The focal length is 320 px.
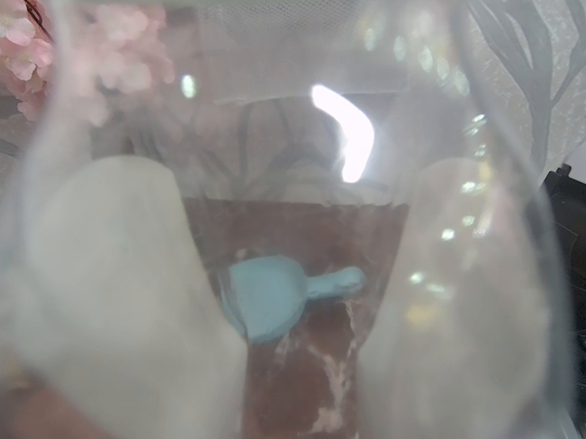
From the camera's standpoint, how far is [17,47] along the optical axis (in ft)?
0.992

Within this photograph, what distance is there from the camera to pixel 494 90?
1.724ft

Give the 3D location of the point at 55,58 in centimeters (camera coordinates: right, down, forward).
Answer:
(-25.5, -16.2, 33.5)

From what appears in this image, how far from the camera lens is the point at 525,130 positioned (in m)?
0.543

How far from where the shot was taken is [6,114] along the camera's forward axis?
1.747 ft

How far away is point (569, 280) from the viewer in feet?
0.926

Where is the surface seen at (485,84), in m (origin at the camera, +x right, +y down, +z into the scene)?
(0.332, -0.218, 0.524)

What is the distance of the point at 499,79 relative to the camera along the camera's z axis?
0.516 metres

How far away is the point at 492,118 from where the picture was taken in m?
0.532

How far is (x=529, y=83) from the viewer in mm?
506

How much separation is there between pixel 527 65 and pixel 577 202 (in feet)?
1.158

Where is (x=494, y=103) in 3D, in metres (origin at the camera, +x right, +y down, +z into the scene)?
(0.352, -0.191, 0.533)

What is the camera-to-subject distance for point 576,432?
10.33 inches

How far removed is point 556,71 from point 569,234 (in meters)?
0.378
